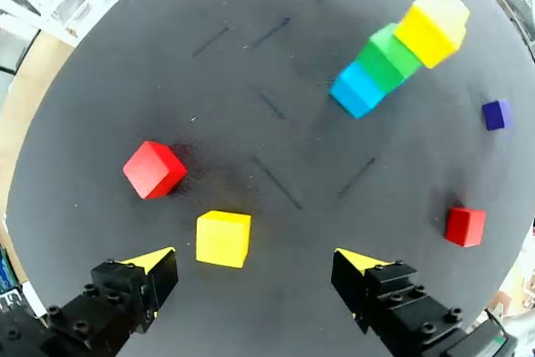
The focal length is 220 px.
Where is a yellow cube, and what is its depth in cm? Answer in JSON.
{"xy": [223, 232], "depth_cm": 12.7}
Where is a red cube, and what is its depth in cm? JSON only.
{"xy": [153, 170], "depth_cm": 13.4}
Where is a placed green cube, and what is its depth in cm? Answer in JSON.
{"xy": [389, 63], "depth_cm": 9.1}
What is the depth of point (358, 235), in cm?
14.5
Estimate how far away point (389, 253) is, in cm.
14.1
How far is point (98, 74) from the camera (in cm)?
17.1
